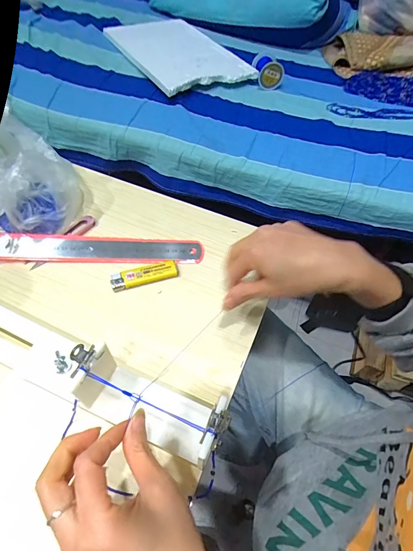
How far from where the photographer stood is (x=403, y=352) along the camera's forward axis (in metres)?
0.35

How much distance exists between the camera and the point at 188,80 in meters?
0.68

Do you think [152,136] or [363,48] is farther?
[363,48]

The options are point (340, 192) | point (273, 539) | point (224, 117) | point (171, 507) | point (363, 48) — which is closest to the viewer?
point (171, 507)

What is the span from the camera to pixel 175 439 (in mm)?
292

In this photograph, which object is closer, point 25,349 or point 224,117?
point 25,349

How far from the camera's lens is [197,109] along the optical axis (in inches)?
26.39

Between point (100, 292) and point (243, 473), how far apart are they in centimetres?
54.2

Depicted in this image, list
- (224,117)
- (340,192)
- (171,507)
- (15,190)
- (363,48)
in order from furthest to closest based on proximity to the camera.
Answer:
(363,48)
(224,117)
(340,192)
(15,190)
(171,507)

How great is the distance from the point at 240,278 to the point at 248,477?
1.863 ft

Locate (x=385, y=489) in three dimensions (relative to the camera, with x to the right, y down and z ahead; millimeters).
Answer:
(130, 155, 241)

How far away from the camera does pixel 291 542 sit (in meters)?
0.30

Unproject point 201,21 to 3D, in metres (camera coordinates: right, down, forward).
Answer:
(-0.013, -0.678, 0.888)

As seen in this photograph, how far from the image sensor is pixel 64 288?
0.40m

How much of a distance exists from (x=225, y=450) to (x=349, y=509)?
380 mm

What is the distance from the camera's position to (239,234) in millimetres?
463

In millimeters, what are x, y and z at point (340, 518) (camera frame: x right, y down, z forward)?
(122, 222, 304)

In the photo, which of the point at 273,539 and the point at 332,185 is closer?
the point at 273,539

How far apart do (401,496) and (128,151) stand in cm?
67.0

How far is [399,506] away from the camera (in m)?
0.22

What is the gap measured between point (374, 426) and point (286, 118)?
0.58m

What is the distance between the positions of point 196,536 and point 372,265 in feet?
0.81

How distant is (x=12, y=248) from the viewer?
0.42 meters
